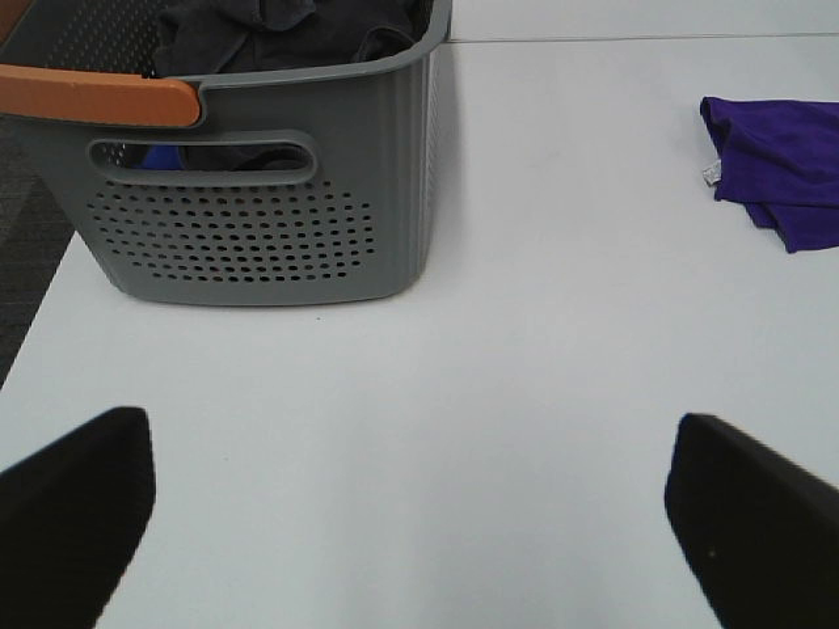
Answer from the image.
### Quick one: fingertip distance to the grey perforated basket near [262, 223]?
approx. 26.8 cm

